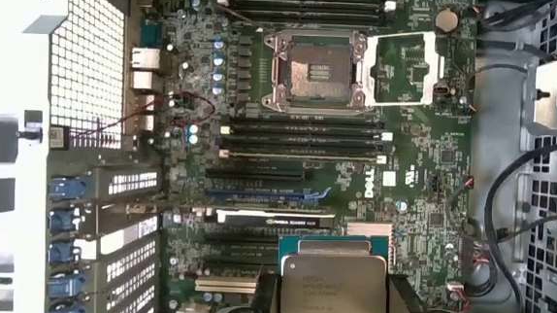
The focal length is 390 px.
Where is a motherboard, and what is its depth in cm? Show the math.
Position in the image: (318, 110)
Endpoints: (154, 140), (470, 145)
Span in the image = √((470 - 154)² + (145 - 140)²) = 316 px
True span ≈ 29.3 cm
Depth = focal length · true span / span in the image = 390 · 29.3 / 316 = 36.2 cm
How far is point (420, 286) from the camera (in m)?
0.359
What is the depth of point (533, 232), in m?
0.358
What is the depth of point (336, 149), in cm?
35.3
